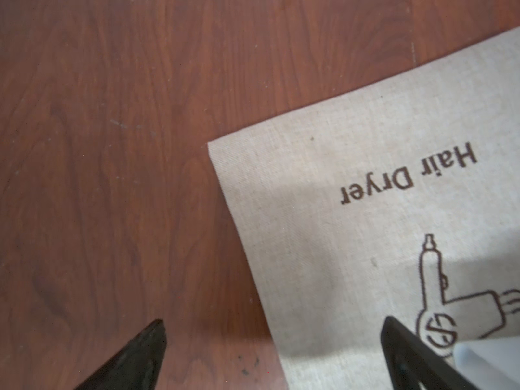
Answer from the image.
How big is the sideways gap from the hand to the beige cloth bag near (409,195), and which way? Roughly 0.082 metres right for the beige cloth bag near (409,195).
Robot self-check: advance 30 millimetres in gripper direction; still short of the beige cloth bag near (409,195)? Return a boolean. true
